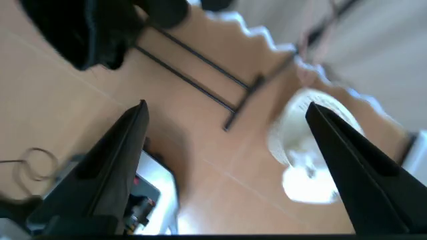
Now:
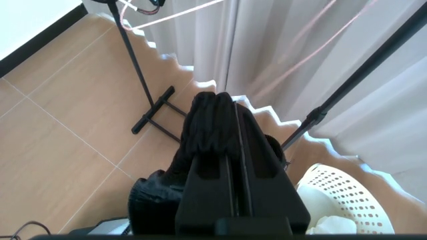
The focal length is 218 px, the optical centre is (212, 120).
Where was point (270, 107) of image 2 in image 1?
[265, 28]
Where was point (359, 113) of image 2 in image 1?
[359, 36]
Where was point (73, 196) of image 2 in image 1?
[68, 125]
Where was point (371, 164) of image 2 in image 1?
[358, 89]
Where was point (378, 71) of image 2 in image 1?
out of view
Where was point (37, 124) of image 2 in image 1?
[9, 52]
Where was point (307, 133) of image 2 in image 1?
[301, 57]
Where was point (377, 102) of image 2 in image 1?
[381, 22]
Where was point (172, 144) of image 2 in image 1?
[160, 71]
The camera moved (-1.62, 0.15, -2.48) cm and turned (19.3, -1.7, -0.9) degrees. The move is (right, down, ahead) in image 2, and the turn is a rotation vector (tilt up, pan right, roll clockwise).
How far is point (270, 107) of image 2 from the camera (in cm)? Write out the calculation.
In image 1: (265, 28)
Lens distortion: small
Corrected for the turn = (265, 28) rotated by (-19.3, 1.7, 0.9) degrees = (268, 107)
Shift in x = 268 − 270 = -2 px, too small to triangulate
Depth by eye ≈ 141.8 cm
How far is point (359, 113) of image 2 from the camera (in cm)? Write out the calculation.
In image 1: (359, 36)
Lens distortion: small
Corrected for the turn = (359, 36) rotated by (-19.3, 1.7, 0.9) degrees = (359, 115)
Shift in y = 115 − 113 = 2 px, too small to triangulate
Depth by eye ≈ 100.5 cm
